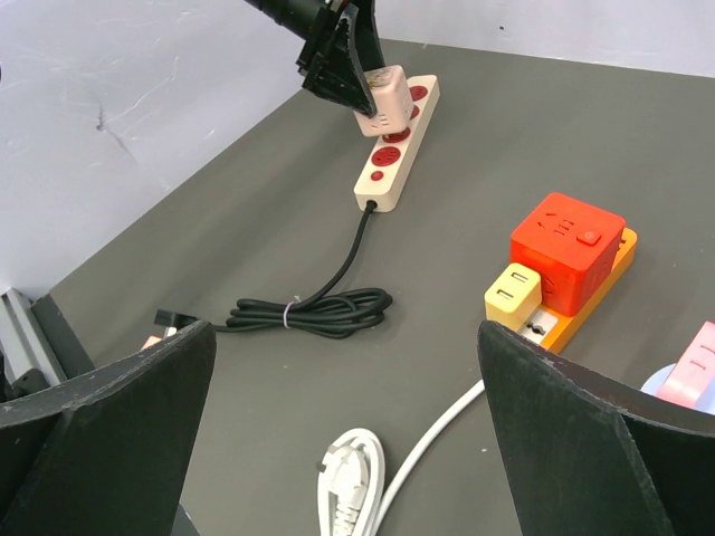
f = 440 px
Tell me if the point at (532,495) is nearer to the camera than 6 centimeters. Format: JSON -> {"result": false}
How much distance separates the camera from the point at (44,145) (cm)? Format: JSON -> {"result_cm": 61.1}
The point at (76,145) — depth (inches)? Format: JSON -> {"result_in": 25.1}
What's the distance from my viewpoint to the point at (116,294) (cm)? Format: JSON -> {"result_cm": 57.0}
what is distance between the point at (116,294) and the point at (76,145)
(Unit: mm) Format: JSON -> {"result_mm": 246}
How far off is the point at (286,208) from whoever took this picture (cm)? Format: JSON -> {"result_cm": 57.7}
